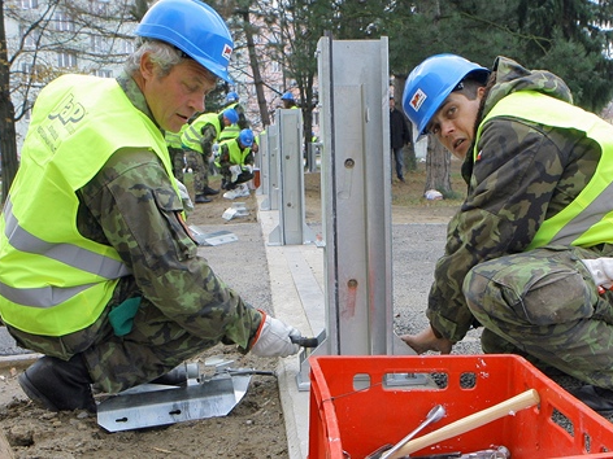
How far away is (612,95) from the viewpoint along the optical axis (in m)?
15.4

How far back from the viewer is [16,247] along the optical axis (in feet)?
8.31

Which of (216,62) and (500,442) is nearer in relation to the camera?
(500,442)

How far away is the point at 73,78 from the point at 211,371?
1.40m

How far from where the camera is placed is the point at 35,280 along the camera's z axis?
8.26ft

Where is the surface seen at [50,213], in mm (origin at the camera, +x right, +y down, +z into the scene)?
(-852, -54, 2480)

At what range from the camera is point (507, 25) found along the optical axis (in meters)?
13.1

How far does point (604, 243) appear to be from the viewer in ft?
8.38

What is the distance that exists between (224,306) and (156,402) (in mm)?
521

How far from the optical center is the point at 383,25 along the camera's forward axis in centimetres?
1273

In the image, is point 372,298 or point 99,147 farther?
point 372,298

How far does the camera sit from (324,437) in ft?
5.62

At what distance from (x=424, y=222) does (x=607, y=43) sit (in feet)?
27.9

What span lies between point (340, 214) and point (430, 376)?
72 cm

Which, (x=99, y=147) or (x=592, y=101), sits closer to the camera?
(x=99, y=147)

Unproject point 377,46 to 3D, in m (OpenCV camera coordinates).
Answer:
(0.26, -0.68, 2.71)

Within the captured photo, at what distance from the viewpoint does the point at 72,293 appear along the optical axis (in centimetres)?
255

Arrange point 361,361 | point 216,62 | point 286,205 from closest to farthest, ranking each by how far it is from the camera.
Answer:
point 361,361 → point 216,62 → point 286,205

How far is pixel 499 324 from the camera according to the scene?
2541 mm

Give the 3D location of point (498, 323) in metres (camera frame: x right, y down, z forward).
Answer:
(0.67, 0.33, 2.54)

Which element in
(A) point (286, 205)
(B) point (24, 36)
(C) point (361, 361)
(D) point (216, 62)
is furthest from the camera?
(B) point (24, 36)

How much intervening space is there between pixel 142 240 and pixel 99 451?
0.73m

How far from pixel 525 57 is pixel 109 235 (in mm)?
11928
